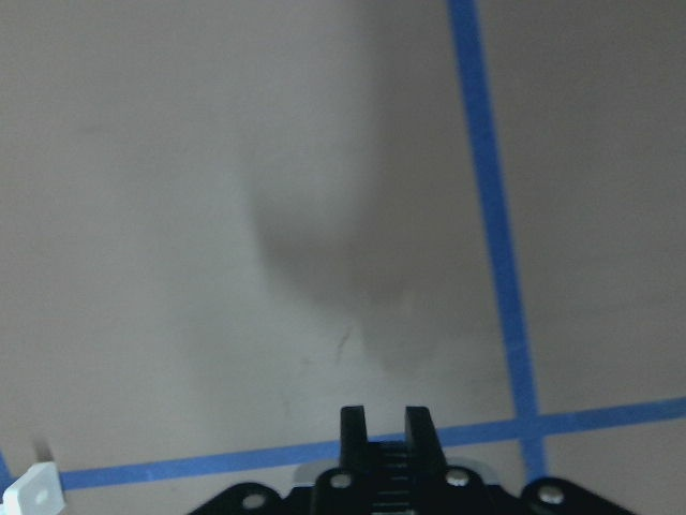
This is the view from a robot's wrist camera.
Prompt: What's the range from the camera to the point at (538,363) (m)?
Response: 0.194 metres

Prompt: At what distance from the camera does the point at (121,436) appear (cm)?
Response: 21.2 centimetres

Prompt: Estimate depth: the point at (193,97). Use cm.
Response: 17.8 centimetres

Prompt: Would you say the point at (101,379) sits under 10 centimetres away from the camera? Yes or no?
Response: No

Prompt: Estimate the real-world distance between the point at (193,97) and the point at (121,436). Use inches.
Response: 5.7 inches

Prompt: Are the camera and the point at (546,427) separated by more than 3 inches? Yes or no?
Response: Yes

